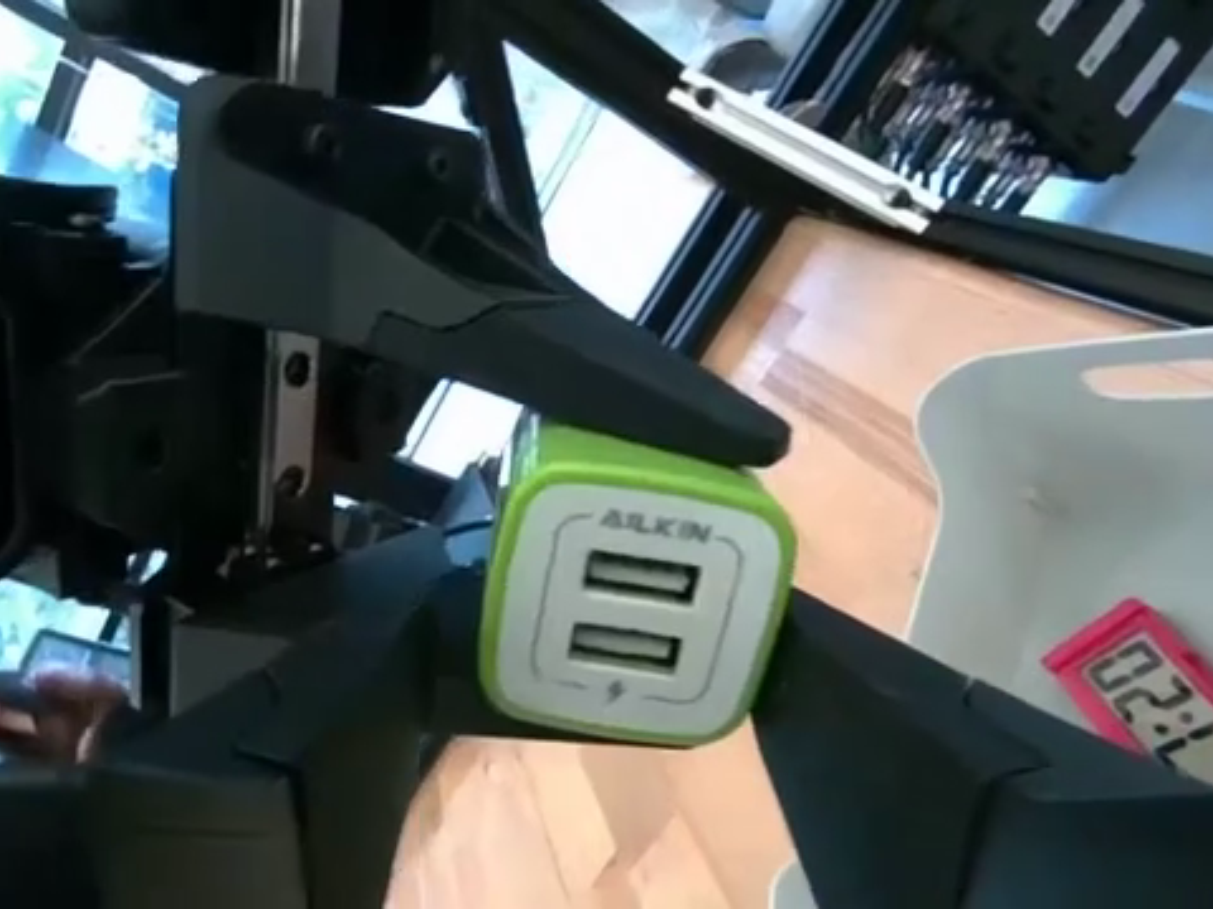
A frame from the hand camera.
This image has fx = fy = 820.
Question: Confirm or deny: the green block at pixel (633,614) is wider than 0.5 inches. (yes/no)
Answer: yes

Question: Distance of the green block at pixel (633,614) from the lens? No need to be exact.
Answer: 9 centimetres

